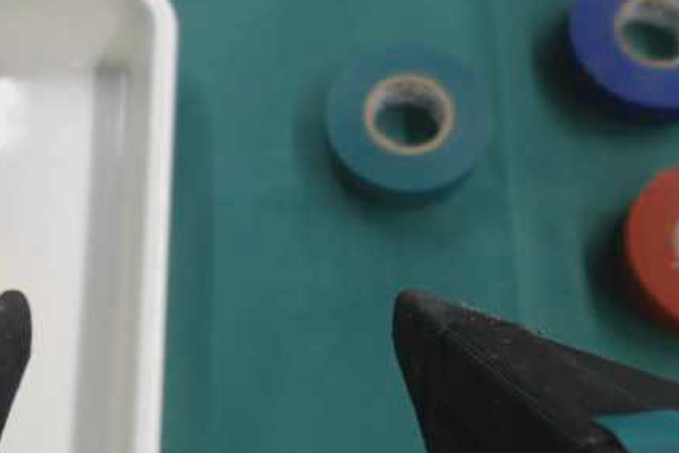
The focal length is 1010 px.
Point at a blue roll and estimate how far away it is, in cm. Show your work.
Position in the image: (418, 76)
Edge pixels: (326, 122), (489, 122)
Span in pixels = 489 - 326 = 163 px
Actual span ≈ 6.9 cm
Distance = focal length · actual span / span in pixels = 1010 · 6.9 / 163 = 42.8 cm
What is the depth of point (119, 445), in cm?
40.0
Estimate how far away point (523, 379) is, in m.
0.12
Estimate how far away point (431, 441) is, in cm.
14.7
